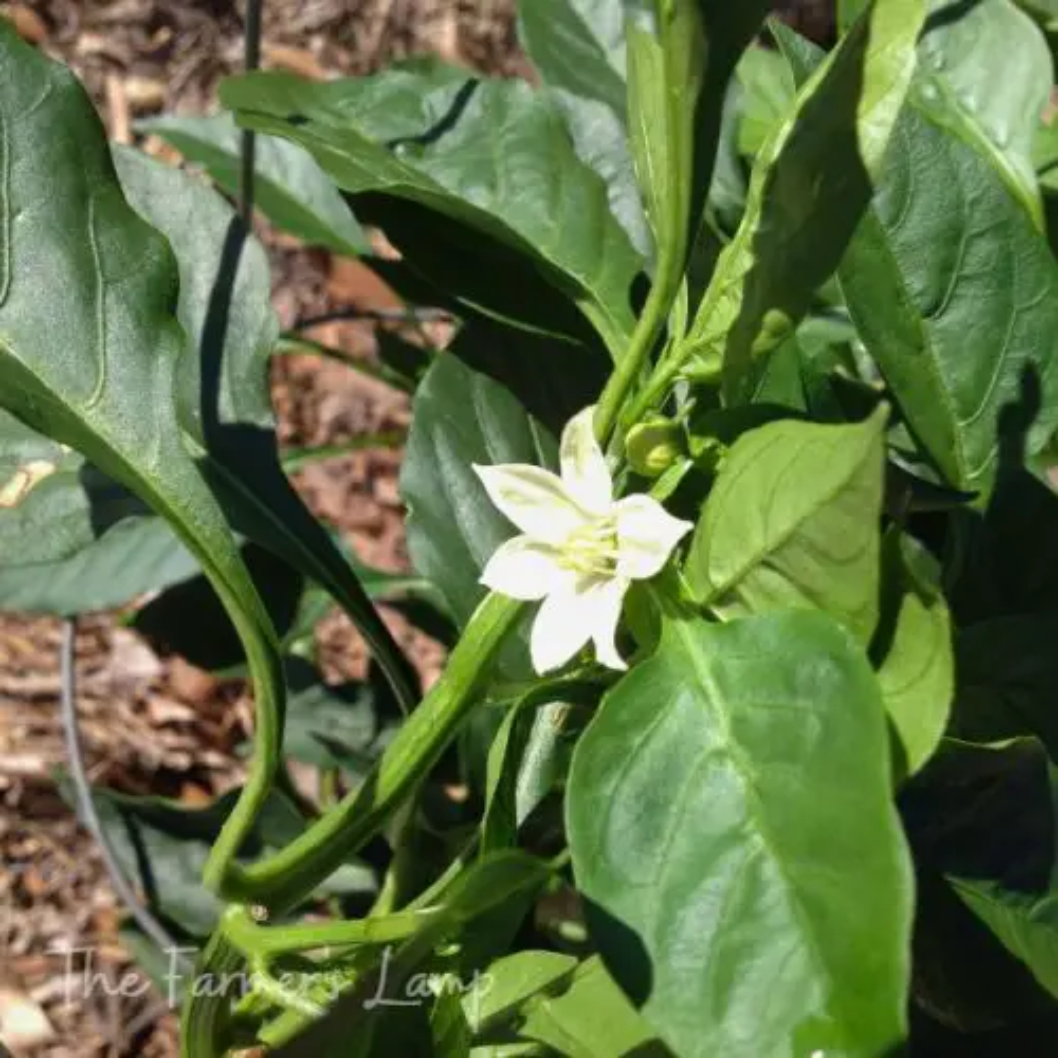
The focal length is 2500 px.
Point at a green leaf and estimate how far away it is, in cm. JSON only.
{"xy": [244, 388], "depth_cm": 36.9}
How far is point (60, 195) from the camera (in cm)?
31.7
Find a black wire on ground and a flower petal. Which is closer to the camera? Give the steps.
Black wire on ground: at (89, 800), depth ~ 42.2 cm
Flower petal: at (534, 500), depth ~ 29.9 cm
Depths: 29.9 < 42.2
Closer to the camera: flower petal
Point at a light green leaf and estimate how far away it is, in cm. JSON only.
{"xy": [464, 174], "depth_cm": 36.1}
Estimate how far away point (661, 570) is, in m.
0.291
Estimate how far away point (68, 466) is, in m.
0.367
